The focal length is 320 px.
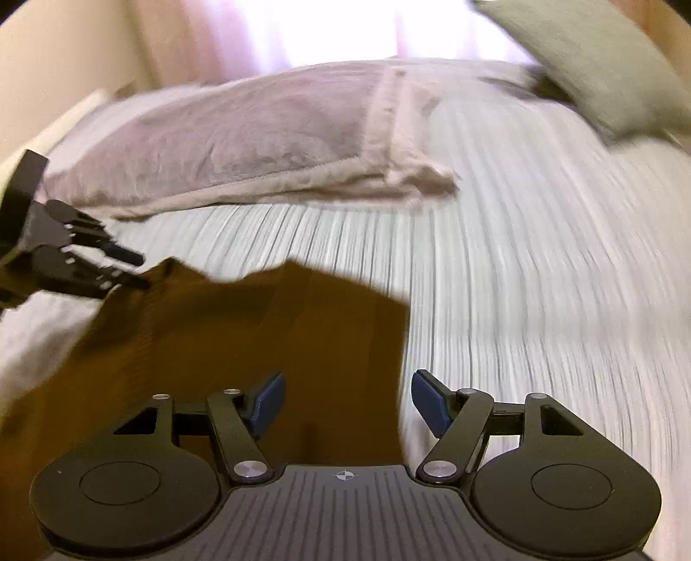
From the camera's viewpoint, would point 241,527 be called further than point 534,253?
No

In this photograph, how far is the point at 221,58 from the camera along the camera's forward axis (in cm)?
120.7

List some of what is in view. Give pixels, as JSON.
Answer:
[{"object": "grey-green pillow", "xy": [605, 65]}]

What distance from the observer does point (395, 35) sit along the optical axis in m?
1.084

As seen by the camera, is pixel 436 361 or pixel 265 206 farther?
pixel 265 206

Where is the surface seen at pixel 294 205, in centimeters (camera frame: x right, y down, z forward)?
(-4.8, -9.8, 33.1)

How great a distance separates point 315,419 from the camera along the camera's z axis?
187 millimetres

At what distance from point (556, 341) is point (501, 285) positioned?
62 mm

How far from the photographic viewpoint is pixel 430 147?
1.196 feet

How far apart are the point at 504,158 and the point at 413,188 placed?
0.511 ft

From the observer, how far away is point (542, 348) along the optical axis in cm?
18.7

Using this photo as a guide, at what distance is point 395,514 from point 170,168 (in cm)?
46.4

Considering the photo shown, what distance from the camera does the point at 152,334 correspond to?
0.253 meters

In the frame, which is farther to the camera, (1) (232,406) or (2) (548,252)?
(2) (548,252)

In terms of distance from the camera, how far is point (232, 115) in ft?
1.240

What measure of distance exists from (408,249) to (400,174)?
0.077 m

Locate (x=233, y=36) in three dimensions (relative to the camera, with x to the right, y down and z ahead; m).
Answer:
(-0.517, -1.280, 1.108)

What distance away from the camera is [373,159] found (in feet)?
0.941
